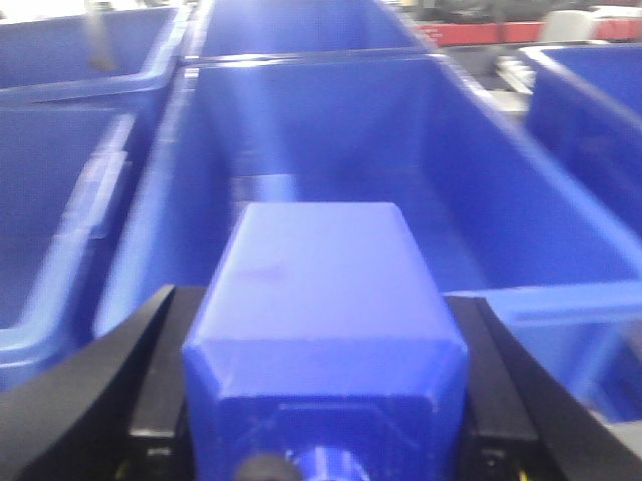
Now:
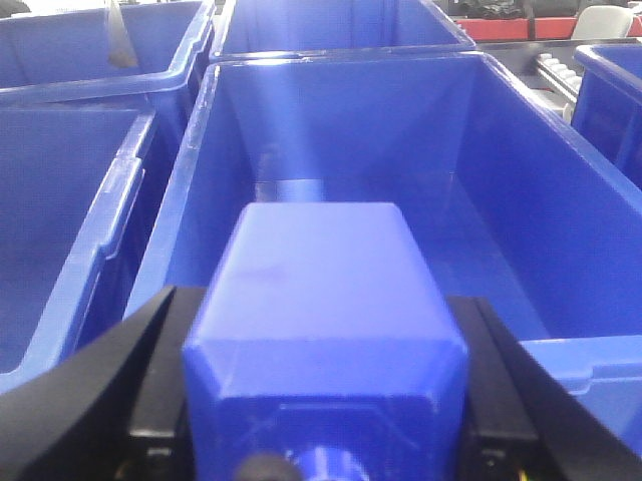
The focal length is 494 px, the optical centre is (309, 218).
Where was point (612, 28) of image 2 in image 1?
[575, 31]
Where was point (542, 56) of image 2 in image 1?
[500, 58]
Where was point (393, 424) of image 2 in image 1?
on the gripper
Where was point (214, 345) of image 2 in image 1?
on the gripper
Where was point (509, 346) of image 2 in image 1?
on the gripper
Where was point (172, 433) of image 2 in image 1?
on the gripper
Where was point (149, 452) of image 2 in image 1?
on the gripper
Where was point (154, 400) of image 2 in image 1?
on the gripper
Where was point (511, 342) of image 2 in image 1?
on the gripper
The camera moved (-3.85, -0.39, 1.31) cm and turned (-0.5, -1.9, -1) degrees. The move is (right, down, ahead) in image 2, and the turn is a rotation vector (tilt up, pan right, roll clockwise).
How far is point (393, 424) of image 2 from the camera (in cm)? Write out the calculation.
In image 1: it moves with the camera, so can't triangulate
Estimated depth ≈ 6.7 cm
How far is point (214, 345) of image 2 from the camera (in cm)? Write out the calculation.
In image 1: it moves with the camera, so can't triangulate
Estimated depth ≈ 7.4 cm
